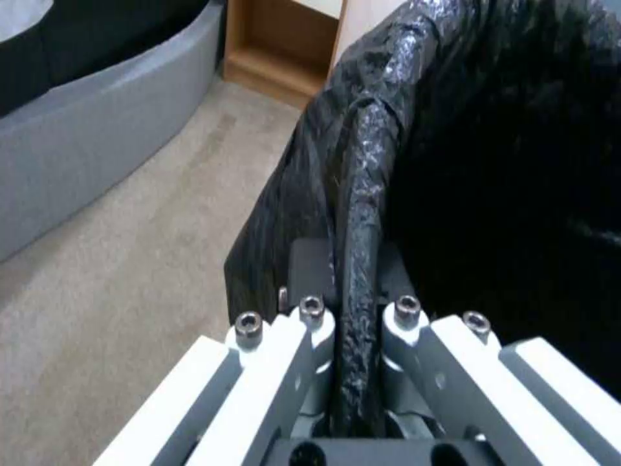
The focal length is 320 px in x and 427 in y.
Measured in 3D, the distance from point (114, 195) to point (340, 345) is 76cm.
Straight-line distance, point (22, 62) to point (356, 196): 61cm.
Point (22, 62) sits 47cm from the camera.
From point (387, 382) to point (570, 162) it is 17cm.
